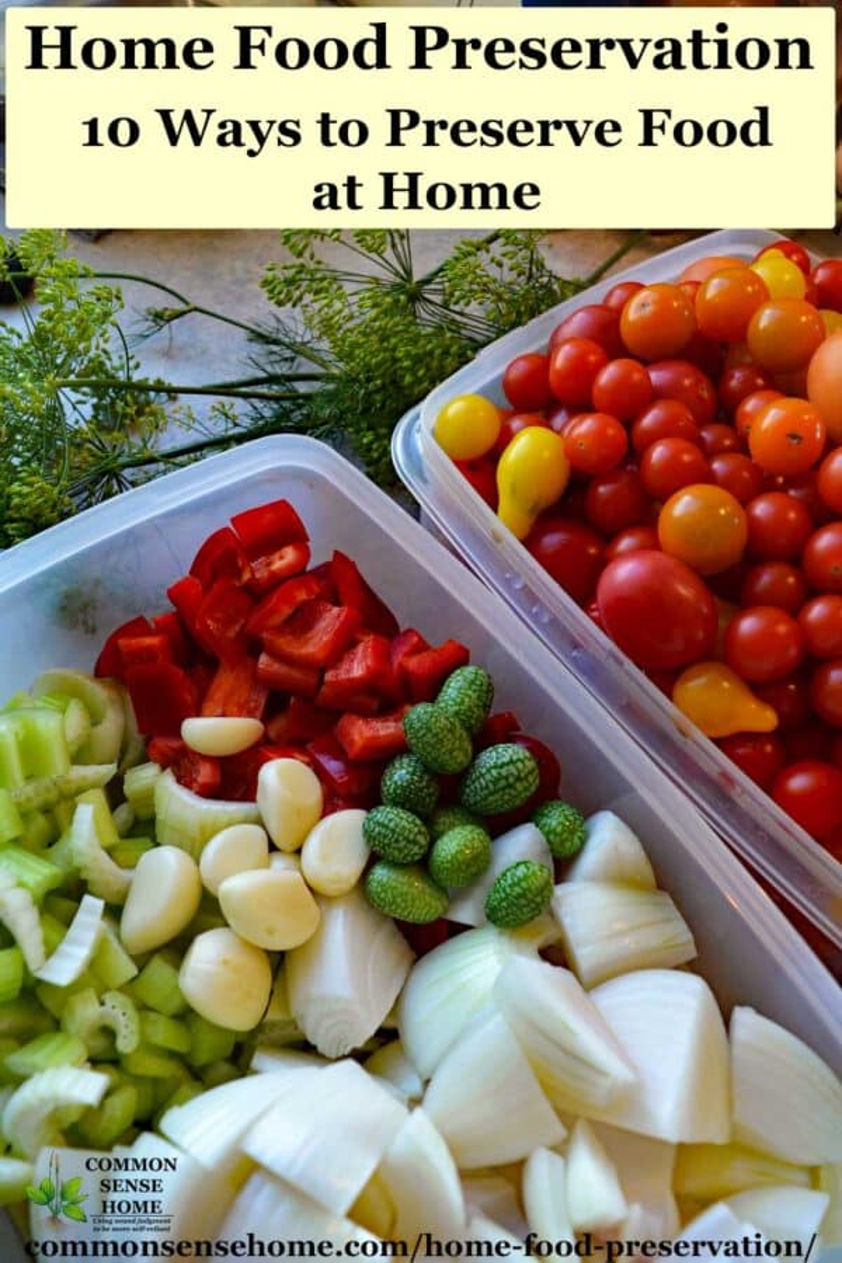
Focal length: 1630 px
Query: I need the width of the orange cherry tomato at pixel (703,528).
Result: 2.6 cm.
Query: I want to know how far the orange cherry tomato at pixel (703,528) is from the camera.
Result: 45.0 cm.
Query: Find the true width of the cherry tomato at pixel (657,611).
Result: 3.7 cm.
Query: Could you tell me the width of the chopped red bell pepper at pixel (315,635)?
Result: 1.8 cm.
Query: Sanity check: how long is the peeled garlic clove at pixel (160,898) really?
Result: 2.9 cm.
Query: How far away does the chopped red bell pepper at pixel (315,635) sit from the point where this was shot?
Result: 45.6 cm.
